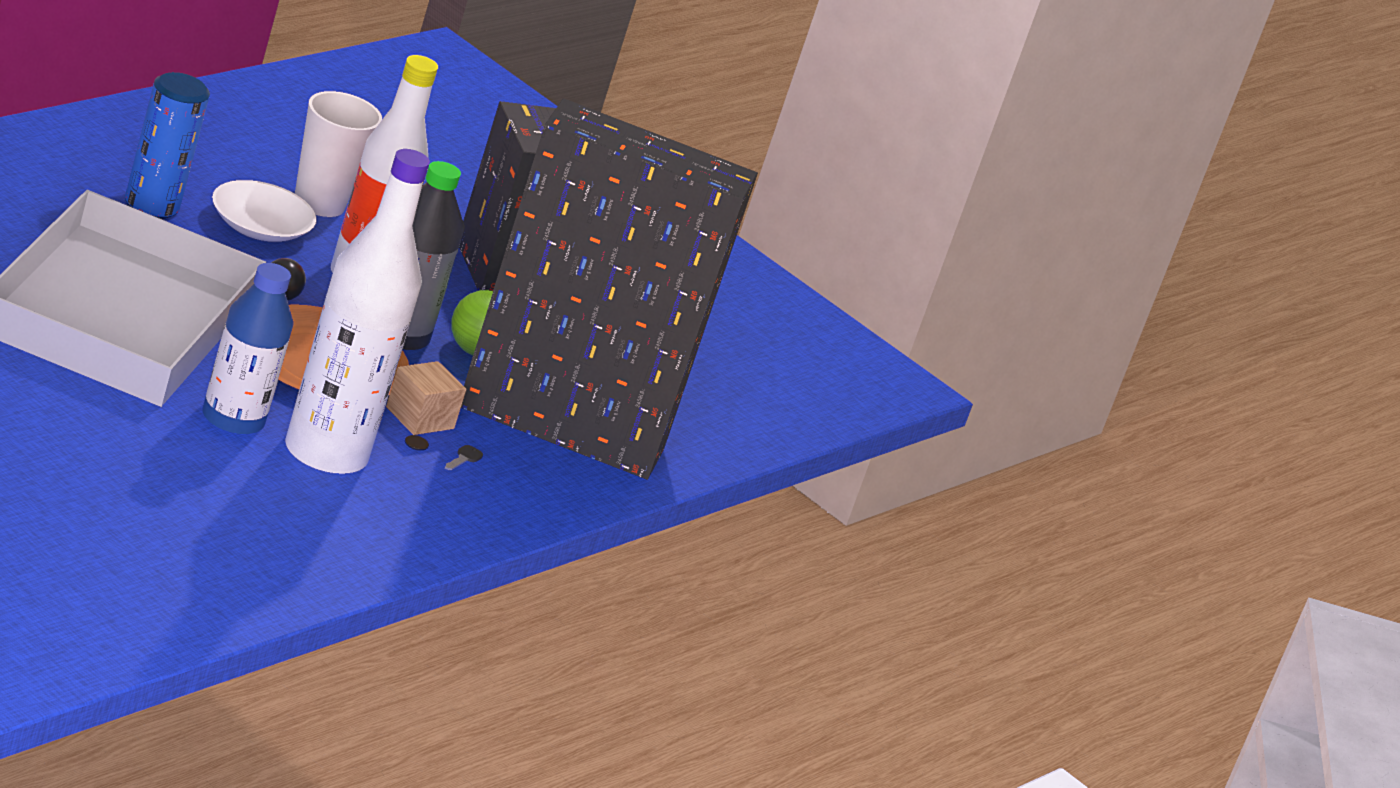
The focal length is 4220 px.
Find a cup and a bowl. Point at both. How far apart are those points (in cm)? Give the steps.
Cup: pixel (333, 149), depth ≈ 403.9 cm
Bowl: pixel (263, 210), depth ≈ 405.3 cm
Difference in the image plane ≈ 9.0 cm
Depth difference = 405.3 − 403.9 = 1.4 cm
Straight-line distance = √(difference in the image plane² + depth difference²) = √(9.0² + 1.4²) = 9.1 cm
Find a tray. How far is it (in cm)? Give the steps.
Position in the image: (122, 296)
Opposite edges: (20, 255), (221, 337)
Span in the image = √((221 − 20)² + (337 − 255)²) = 217 px
True span ≈ 19.6 cm
Depth = focal length × true span ÷ span in the image = 4220 × 19.6 ÷ 217 = 381.2 cm
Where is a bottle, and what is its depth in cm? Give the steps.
Position in the image: (361, 331)
Opposite edges: (326, 298), (409, 322)
Span in the image = √((409 − 326)² + (322 − 298)²) = 86 px
True span ≈ 7.4 cm
Depth = focal length × true span ÷ span in the image = 4220 × 7.4 ÷ 86 = 363.1 cm
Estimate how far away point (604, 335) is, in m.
3.788
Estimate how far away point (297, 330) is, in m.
3.876
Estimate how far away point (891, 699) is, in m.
5.362
